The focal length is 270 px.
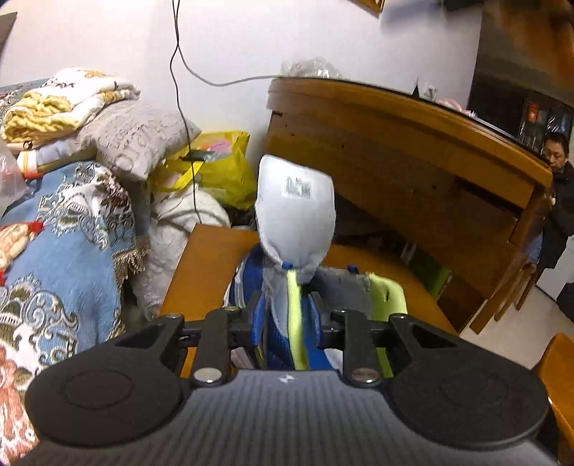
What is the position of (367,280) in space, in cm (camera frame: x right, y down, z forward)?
(5.9, 3.5, 19.2)

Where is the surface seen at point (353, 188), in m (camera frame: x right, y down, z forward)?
(0.140, -0.097, 0.558)

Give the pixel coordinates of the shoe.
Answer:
[287,322]

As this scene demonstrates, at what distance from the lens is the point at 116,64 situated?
24.01 inches

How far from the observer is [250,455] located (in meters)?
0.04

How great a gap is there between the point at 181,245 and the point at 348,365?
0.71 metres

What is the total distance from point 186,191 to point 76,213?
0.44m

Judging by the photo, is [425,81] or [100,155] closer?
[100,155]

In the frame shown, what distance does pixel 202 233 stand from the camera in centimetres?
41.6

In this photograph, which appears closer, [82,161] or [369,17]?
[82,161]

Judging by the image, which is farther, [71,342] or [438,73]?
[438,73]

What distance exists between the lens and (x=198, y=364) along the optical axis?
0.07 m

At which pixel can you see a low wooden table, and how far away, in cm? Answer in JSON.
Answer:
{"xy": [212, 258], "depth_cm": 36.2}

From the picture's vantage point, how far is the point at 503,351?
3.207 ft

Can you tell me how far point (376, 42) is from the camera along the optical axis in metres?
1.06

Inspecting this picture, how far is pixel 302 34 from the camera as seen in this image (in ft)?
2.89

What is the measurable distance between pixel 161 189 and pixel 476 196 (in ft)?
2.27

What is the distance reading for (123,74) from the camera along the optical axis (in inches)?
25.22

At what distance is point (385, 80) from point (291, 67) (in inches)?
24.33
